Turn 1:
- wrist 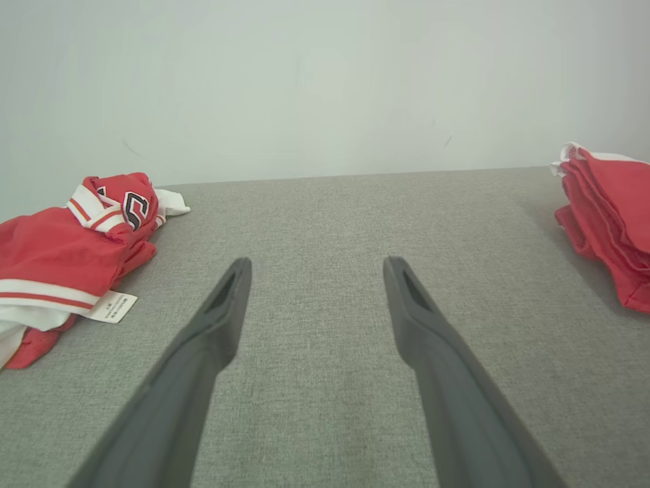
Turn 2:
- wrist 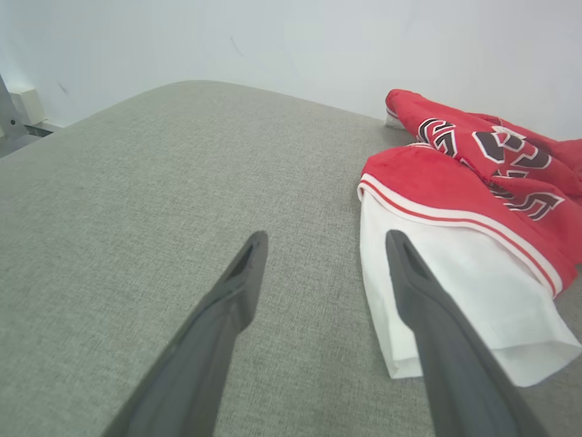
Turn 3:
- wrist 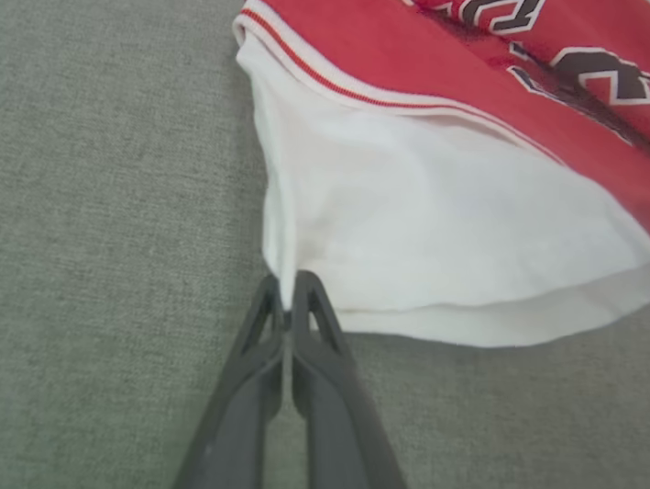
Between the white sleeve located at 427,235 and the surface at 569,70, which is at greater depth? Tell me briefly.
The surface at 569,70 is farther.
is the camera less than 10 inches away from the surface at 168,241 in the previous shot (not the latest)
Yes.
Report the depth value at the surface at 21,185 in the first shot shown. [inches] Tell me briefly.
Somewhere near 23.6 inches.
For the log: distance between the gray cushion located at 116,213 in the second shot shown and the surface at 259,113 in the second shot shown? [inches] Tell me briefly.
Around 8.2 inches.
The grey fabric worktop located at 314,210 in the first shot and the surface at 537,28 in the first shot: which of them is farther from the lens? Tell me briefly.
The surface at 537,28 in the first shot, it's more distant.
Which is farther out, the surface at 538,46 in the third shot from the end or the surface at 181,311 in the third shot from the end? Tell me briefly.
The surface at 538,46 in the third shot from the end is more distant.
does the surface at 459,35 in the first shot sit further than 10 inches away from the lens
Yes.
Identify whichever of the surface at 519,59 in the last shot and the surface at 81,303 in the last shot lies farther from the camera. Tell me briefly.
The surface at 519,59 in the last shot is deeper.
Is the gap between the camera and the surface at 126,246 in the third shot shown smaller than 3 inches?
No.
